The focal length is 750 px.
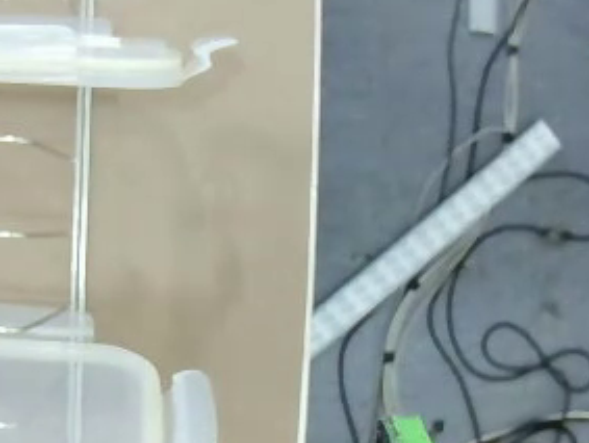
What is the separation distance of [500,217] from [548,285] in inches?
6.44

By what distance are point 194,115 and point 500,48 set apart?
110.3 centimetres

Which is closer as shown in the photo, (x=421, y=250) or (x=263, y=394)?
(x=263, y=394)

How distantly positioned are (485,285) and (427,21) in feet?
1.60

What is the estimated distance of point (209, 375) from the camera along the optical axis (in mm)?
392

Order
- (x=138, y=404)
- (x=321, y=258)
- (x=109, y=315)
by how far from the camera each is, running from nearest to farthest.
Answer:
(x=138, y=404) → (x=109, y=315) → (x=321, y=258)

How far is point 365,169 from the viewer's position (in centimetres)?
133.0

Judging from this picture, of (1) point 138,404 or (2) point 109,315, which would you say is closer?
(1) point 138,404

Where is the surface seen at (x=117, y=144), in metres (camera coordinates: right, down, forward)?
(-0.090, -0.040, 0.382)

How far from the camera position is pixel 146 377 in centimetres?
33.9

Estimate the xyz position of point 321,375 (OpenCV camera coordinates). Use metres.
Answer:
(0.051, 0.271, 1.327)

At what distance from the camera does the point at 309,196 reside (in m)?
0.40

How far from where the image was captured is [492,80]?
4.466 ft

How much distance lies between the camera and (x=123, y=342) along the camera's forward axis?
0.38 metres

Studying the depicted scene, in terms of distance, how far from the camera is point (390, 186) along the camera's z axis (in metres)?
1.34

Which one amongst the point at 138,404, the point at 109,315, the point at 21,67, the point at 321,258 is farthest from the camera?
the point at 321,258

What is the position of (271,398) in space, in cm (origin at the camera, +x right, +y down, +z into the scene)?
(-1.1, 9.4, 39.7)

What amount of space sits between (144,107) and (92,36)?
154mm

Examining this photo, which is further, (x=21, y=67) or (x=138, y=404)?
(x=138, y=404)

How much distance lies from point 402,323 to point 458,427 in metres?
0.23

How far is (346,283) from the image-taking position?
1.33m

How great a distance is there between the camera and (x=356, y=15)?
132.1 cm

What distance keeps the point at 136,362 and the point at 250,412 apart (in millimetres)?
76
